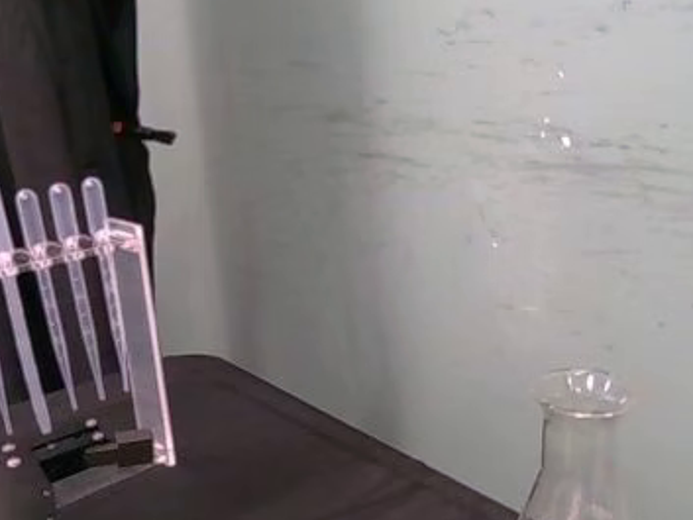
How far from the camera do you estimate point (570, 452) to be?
0.342m

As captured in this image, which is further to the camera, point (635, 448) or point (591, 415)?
point (635, 448)

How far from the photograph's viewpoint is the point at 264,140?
1.152 metres

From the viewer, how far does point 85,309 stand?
0.539 m

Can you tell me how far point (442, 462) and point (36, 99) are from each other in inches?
25.46

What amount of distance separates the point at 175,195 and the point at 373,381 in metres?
0.569

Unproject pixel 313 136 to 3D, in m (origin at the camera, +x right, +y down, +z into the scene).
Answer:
(-0.046, -0.162, 1.054)

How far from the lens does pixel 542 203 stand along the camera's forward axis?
0.783m

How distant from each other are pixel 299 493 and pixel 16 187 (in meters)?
0.491

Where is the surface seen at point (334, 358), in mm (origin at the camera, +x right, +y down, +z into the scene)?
(-18, 146, 1135)

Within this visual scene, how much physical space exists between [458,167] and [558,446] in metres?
0.549

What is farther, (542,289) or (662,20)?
(542,289)

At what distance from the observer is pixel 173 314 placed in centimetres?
156.0

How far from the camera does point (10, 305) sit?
19.85 inches

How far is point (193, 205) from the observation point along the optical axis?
137.8cm

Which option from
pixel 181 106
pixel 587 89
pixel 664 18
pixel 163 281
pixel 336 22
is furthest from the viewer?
pixel 163 281

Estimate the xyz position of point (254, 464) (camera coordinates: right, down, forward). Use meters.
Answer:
(-0.071, 0.158, 0.580)

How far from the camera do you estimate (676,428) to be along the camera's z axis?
2.340 ft

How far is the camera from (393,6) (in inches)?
34.95

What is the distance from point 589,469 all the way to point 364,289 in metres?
0.708

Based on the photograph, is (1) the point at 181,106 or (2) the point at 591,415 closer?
(2) the point at 591,415

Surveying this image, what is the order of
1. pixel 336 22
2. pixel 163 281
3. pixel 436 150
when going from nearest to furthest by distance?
pixel 436 150 < pixel 336 22 < pixel 163 281

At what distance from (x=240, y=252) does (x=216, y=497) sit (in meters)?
0.770
